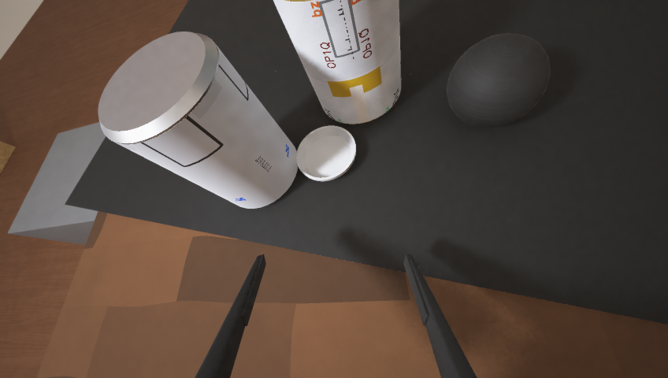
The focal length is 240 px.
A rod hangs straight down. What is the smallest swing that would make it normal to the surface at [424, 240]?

0°.

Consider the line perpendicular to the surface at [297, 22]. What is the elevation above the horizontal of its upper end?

0°.

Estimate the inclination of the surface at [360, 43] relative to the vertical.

0°.

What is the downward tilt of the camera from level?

62°.

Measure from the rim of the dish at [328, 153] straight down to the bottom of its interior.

0.8 cm.

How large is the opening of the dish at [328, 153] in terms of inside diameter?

4.8 cm.

